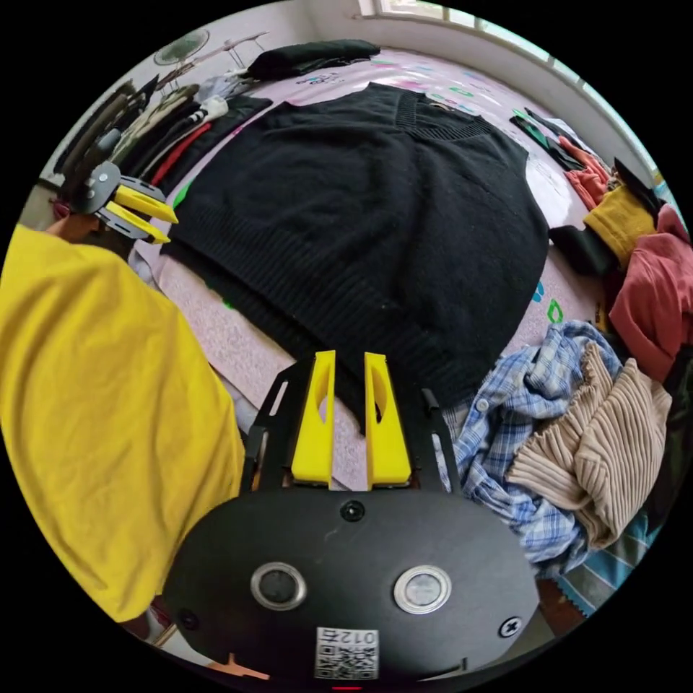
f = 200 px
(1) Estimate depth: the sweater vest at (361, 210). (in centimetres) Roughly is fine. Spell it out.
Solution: Nineteen centimetres
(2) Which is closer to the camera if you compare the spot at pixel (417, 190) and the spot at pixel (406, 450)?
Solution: The spot at pixel (406, 450)
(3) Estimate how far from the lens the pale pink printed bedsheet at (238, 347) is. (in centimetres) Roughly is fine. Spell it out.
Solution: Twenty centimetres
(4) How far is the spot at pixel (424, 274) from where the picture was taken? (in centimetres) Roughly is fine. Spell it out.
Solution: Eighteen centimetres
